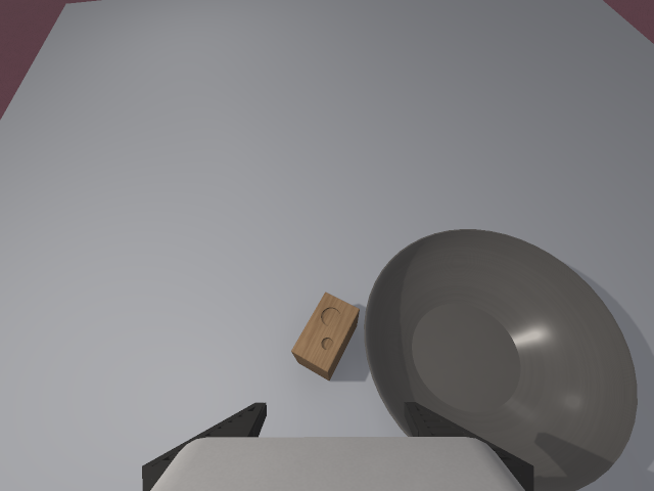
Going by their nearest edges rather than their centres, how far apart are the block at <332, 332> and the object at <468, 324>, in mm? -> 7
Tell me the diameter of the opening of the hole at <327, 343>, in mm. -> 11
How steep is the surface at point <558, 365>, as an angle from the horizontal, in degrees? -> 42
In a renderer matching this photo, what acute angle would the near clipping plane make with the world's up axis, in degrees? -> 60
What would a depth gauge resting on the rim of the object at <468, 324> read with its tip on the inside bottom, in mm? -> 68
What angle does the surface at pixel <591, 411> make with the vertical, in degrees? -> 34
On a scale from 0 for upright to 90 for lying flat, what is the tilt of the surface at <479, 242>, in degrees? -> 21
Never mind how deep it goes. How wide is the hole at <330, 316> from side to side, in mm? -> 18
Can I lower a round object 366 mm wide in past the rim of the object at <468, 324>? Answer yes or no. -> No
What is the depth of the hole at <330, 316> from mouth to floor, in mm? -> 3
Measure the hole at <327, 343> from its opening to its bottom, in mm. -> 4
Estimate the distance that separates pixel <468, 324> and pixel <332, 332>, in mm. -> 159
